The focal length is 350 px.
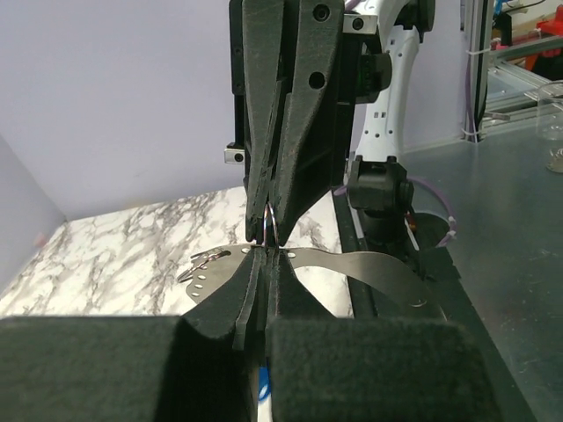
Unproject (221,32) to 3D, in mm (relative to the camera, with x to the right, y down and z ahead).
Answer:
(-124, -356, 669)

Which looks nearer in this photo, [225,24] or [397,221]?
[397,221]

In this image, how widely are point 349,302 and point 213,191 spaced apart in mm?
509

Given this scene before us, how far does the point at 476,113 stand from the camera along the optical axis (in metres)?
0.718

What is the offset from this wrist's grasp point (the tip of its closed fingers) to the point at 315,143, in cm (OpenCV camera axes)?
(2.4, -5.8, 3.8)

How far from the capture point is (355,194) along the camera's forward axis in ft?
1.612

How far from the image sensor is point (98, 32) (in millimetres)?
668

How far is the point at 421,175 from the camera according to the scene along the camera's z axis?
2.275 feet

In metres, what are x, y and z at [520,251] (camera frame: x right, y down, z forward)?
(0.339, 0.053, 0.490)

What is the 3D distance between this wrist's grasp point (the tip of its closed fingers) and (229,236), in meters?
0.547

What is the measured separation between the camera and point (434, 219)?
0.589 meters

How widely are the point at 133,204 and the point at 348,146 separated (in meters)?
0.827

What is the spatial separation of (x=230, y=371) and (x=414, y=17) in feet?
1.762

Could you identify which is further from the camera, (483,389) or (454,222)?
(454,222)

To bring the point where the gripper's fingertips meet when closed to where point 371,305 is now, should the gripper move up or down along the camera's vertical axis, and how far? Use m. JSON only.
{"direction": "down", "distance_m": 0.108}

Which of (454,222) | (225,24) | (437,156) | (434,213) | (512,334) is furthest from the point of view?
(437,156)

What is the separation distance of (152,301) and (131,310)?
0.037m

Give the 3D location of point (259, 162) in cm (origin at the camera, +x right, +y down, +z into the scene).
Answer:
(-1.1, -2.4, 15.5)

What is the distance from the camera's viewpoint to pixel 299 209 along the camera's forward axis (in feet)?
0.572

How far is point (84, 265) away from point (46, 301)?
0.310 ft

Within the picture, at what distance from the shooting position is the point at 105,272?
2.260 feet

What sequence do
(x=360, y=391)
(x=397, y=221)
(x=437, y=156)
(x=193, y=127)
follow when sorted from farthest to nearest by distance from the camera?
(x=193, y=127), (x=437, y=156), (x=397, y=221), (x=360, y=391)

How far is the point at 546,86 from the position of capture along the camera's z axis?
28.37 inches

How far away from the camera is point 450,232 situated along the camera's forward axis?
0.546 metres

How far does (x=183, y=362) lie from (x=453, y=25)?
2.596 feet

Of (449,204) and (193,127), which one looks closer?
(449,204)

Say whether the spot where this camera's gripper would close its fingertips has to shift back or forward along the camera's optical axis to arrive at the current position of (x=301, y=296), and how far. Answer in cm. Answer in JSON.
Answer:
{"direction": "back", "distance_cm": 5.8}
